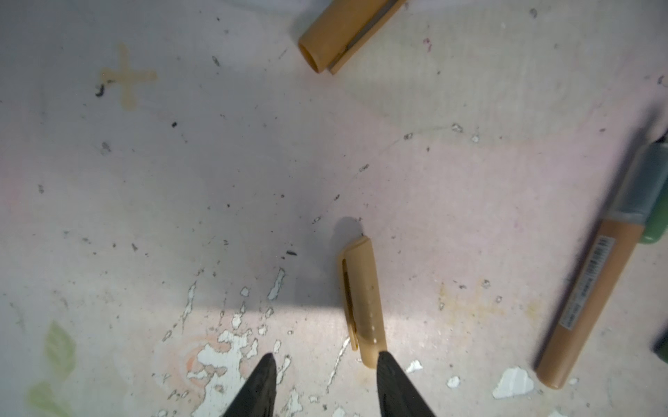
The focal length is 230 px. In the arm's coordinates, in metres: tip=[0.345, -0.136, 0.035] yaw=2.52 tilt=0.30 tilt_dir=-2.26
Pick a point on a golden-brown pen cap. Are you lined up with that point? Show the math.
Golden-brown pen cap: at (361, 300)
Where the gripper would land: (325, 325)
Offset right in the image ≈ 0.015 m
Offset up in the image ≈ 0.017 m
Image right, in the arm's axes = (cos(yaw), sin(yaw)) = (cos(2.52), sin(2.52)) = (-0.813, 0.582)
Image up, in the arm's axes = (-sin(yaw), cos(yaw)) = (-0.582, -0.813)
Move = offset right · image right + offset up · image up = 0.015 · (-0.813, 0.582) + 0.017 · (-0.582, -0.813) = (-0.022, -0.005) m
New position = tip + move = (0.345, -0.136) + (-0.022, -0.005) = (0.323, -0.141) m
Length of the move = √((-0.022)² + (-0.005)²) = 0.023 m
Lined up (within 0.02 m)? 0.023 ≥ 0.02, so no
